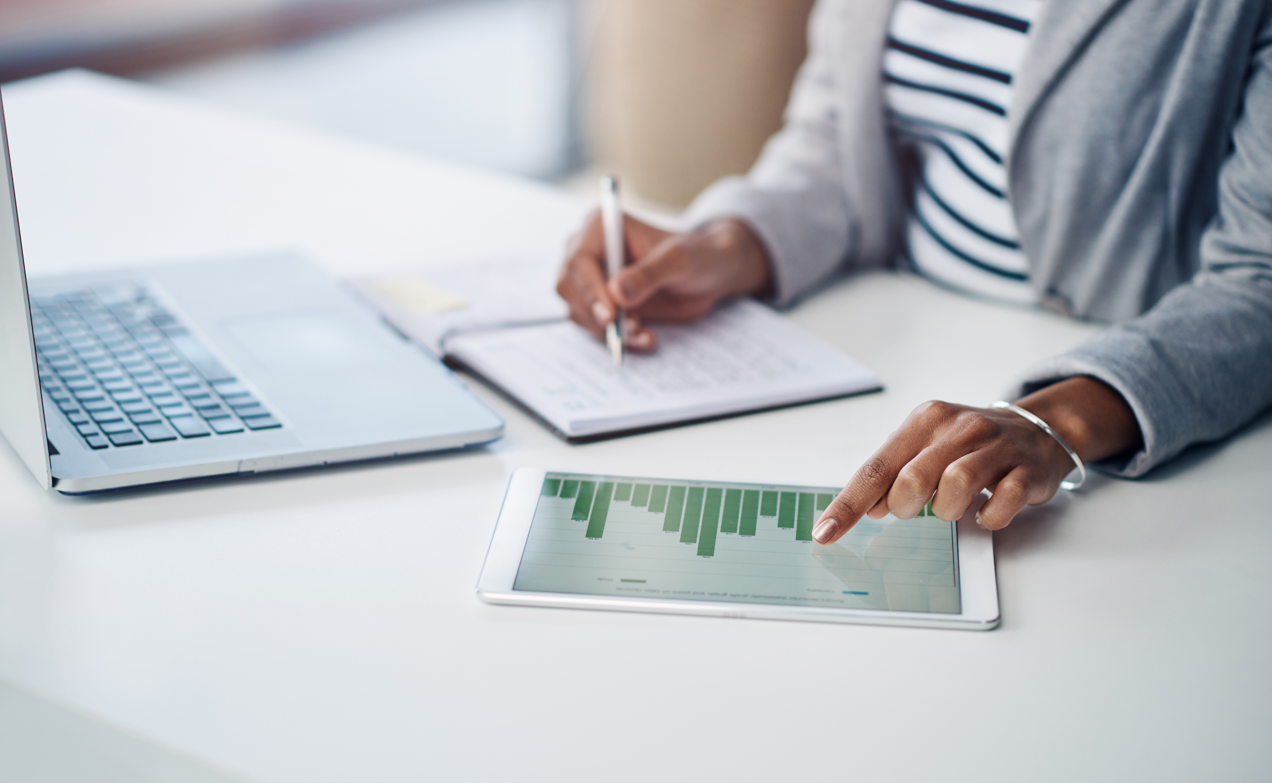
**Question:** I'm wondering how far the notebook seen at <580, 366> is from the white pen seen at <613, 257>.
[A] 2 in
[B] 4 in
[C] 3 in
**Answer:** [C] 3 in

**Question:** Can you tell if point <461, 523> is closer to the camera than the white pen seen at <613, 257>?
[A] Yes
[B] No
**Answer:** [A] Yes

**Question:** How far does the camera sit from the notebook?
[A] 37 in
[B] 62 in
**Answer:** [A] 37 in

**Question:** Quick one: the laptop keyboard nearer the lens than point <989, 666>?
[A] Yes
[B] No
**Answer:** [B] No

**Question:** Checking: how far is the laptop keyboard seen at <135, 372> from the tablet seen at <729, 553>?
[A] 4 in
[B] 7 in
[C] 2 in
[D] 13 in
**Answer:** [D] 13 in

**Question:** How far does the tablet lie from the point of view of this shot?
[A] 10 in
[B] 30 in
[C] 18 in
**Answer:** [B] 30 in

